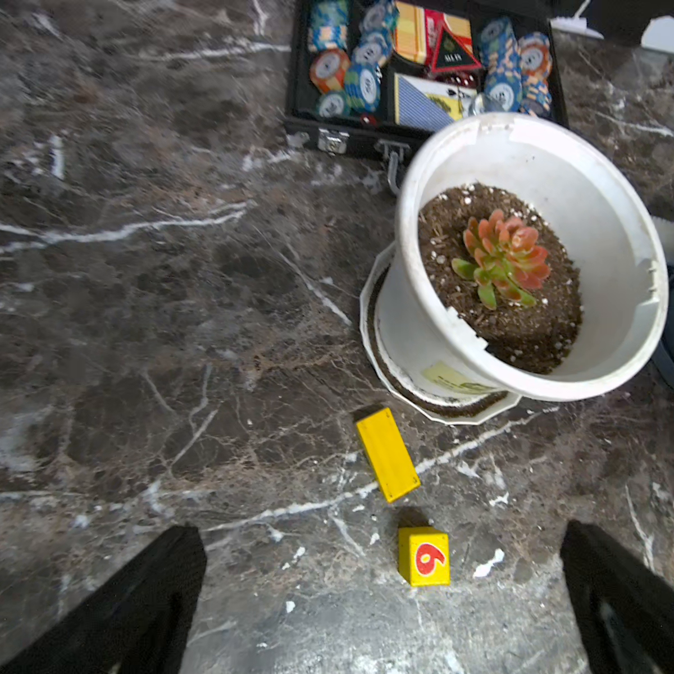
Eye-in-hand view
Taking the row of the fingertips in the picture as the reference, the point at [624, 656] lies below it.
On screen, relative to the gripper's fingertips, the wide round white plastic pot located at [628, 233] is higher.
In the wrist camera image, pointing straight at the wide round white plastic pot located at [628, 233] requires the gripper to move up.
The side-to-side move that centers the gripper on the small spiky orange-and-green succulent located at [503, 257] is 7.8 centimetres to the right.
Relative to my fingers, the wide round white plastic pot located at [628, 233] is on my right.
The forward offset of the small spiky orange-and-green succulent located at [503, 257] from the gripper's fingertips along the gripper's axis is 17.0 centimetres.
